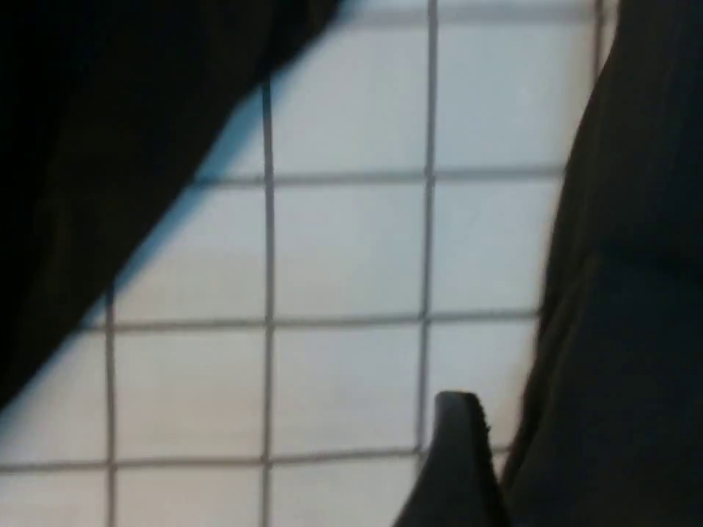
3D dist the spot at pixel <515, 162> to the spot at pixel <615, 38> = 4.7 cm
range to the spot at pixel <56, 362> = 19.5 cm
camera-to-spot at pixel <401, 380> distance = 20.0 cm
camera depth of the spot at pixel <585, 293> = 20.0 cm
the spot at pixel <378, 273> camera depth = 19.6 cm
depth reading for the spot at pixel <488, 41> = 19.0 cm
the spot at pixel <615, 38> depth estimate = 19.5 cm
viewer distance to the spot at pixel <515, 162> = 19.4 cm
